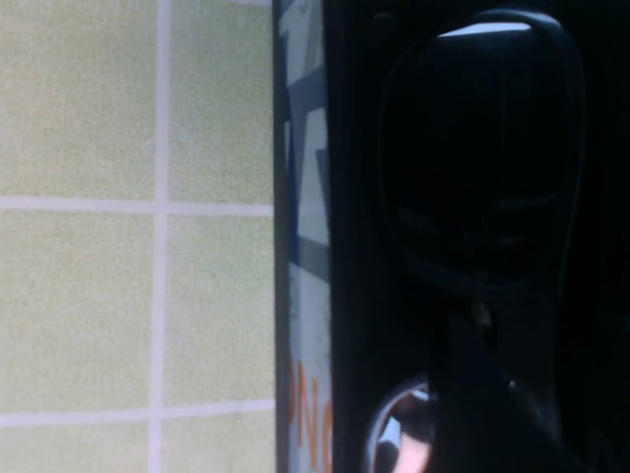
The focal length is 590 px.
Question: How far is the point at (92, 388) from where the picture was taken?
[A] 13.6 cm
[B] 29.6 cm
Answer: [A] 13.6 cm

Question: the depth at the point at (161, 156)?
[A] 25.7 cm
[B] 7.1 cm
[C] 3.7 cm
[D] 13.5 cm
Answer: [D] 13.5 cm

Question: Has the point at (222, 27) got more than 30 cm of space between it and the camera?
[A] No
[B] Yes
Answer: [A] No

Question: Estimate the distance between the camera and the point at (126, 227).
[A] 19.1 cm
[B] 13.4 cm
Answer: [B] 13.4 cm

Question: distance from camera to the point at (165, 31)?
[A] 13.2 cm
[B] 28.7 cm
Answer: [A] 13.2 cm

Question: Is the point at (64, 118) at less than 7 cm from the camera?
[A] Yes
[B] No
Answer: [B] No

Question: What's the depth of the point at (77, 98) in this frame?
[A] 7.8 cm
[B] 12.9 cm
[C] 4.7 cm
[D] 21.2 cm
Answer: [B] 12.9 cm

